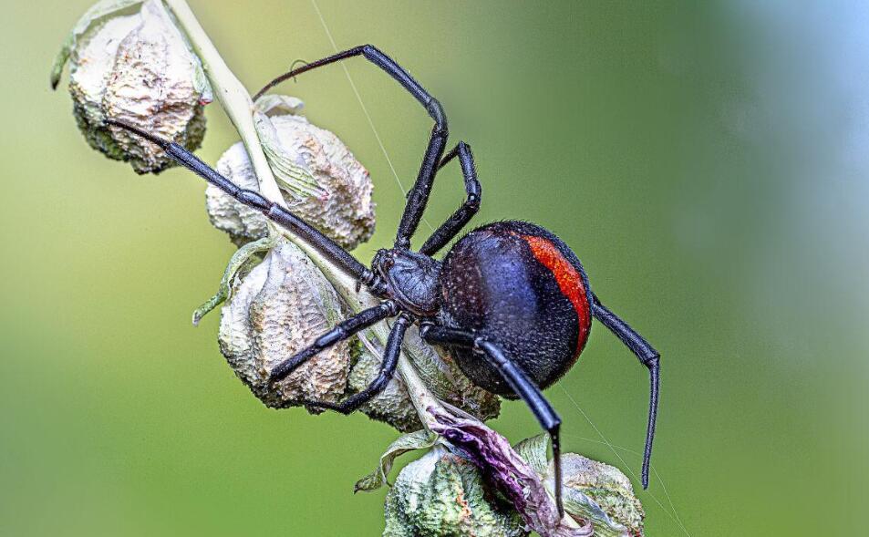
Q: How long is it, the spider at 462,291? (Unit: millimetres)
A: around 39 mm
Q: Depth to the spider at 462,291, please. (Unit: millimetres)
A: Maybe 81 mm.
